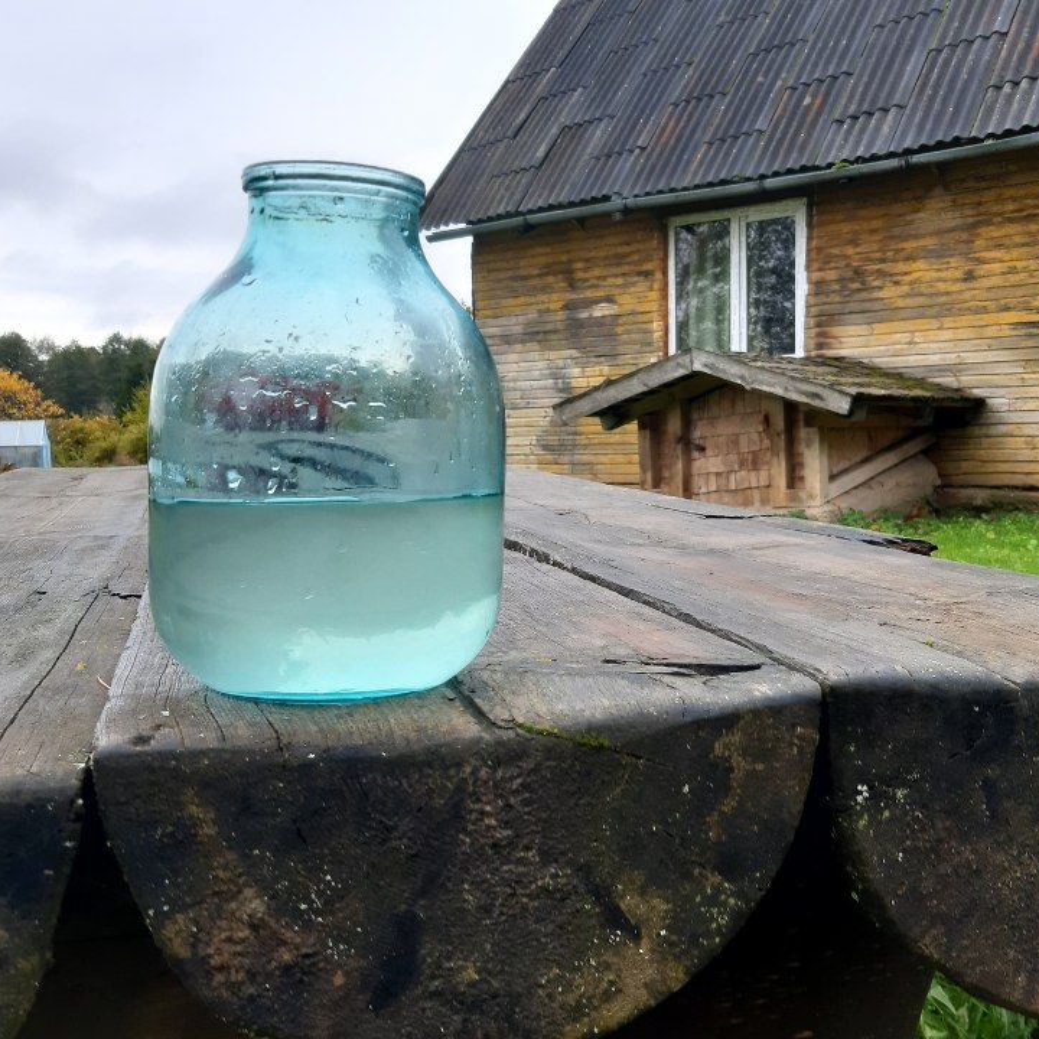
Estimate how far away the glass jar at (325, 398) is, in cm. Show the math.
Endpoints: (325, 160), (325, 700)
Physical size ~ 36.6 cm
Apparent size = 700 - 160 = 540 px
Focal length ~ 1190 px
Distance = focal length * physical size / apparent size = 1190 * 36.6 / 540 = 80.7 cm
